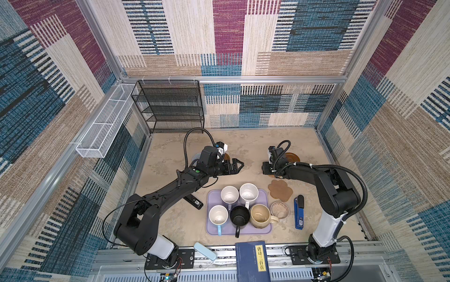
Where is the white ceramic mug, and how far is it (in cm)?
(249, 193), 91.1 cm
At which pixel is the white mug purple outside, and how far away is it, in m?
(230, 195), 0.900 m
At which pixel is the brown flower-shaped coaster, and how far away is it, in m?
(279, 189), 0.934 m
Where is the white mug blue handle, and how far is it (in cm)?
(218, 214), 84.9 cm
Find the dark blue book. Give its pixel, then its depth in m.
(252, 259), 0.737 m
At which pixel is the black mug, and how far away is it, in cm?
(239, 216), 84.5 cm
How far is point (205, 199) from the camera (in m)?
0.910
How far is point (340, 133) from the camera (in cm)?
104.5
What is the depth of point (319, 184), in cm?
53.2
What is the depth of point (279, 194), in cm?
91.6
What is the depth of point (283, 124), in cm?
125.5
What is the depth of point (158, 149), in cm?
112.9
